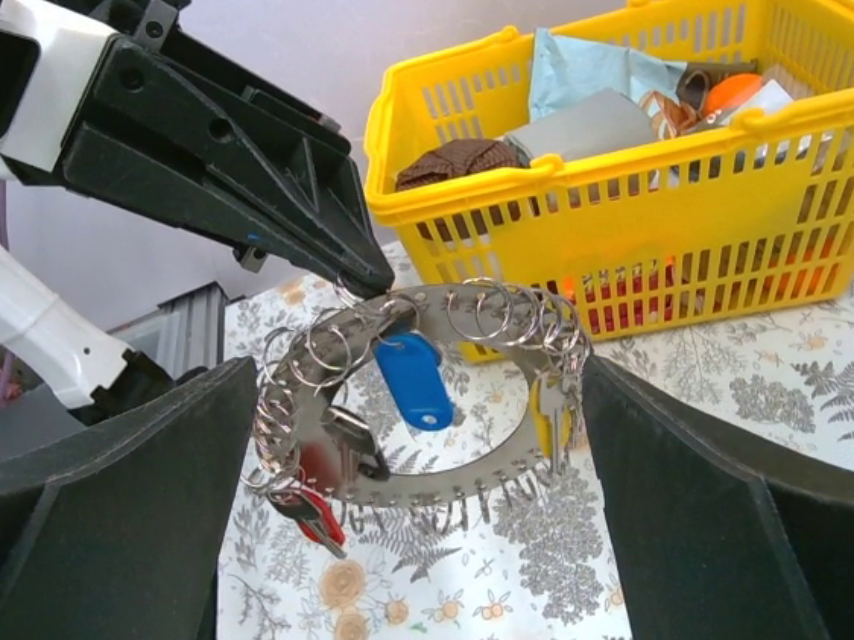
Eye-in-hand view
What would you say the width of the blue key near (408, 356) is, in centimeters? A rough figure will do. I'd say 2 cm.
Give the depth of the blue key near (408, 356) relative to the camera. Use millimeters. The camera is 212 mm from the blue key near (408, 356).
